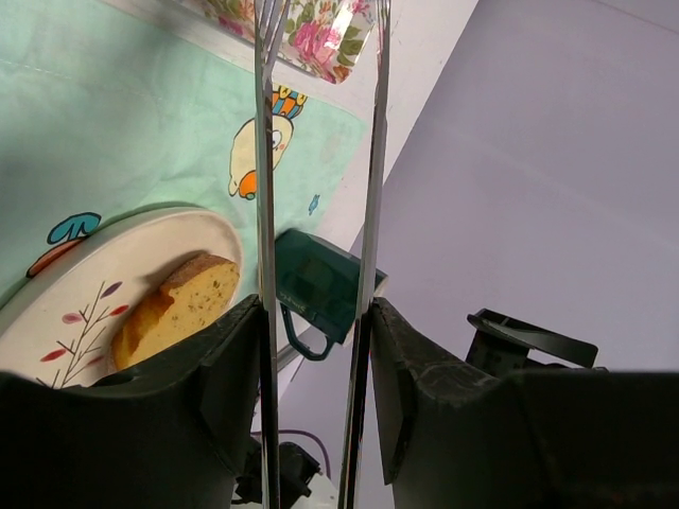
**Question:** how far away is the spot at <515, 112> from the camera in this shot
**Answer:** 66.7 cm or so.

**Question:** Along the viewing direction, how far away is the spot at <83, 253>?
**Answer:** Close to 19.4 cm.

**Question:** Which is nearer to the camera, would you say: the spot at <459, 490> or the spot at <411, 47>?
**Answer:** I'd say the spot at <459, 490>.

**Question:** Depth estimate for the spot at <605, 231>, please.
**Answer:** Somewhere near 65.7 cm.

